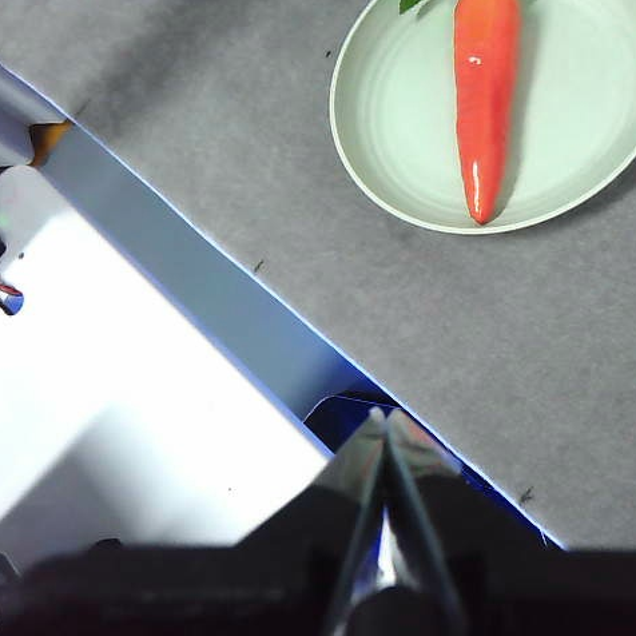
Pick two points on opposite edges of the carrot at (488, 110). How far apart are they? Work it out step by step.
Physical size: about 3.3 cm
Endpoints: (454, 110), (511, 110)
Apparent size = 511 - 454 = 57 px
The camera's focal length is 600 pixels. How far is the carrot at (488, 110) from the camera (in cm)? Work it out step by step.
Depth = focal length * physical size / apparent size = 600 * 3.3 / 57 = 34.7 cm
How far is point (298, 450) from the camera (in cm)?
35.6
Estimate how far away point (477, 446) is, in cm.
32.9
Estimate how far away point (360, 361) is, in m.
0.361
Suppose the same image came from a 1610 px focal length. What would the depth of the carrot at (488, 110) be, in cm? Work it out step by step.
Depth = focal length * physical size / apparent size = 1610 * 3.3 / 57 = 93.2 cm
